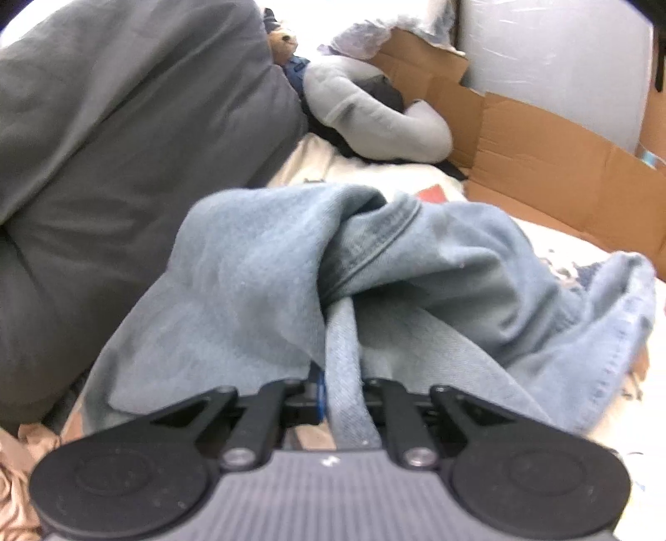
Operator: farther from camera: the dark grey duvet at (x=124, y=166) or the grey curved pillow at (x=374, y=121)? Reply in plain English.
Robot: That's the grey curved pillow.
